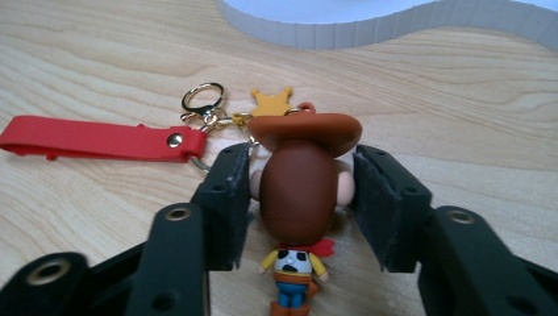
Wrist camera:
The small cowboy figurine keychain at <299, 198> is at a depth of 3 inches.
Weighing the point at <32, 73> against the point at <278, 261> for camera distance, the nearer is the point at <278, 261>.
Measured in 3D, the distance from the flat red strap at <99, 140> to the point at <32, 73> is 4 inches.
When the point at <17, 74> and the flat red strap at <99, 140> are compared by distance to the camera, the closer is the flat red strap at <99, 140>.
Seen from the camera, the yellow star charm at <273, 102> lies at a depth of 5 inches.
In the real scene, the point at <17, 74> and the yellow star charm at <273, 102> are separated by 7 inches, point to point.
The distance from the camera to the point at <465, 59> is 5 inches.
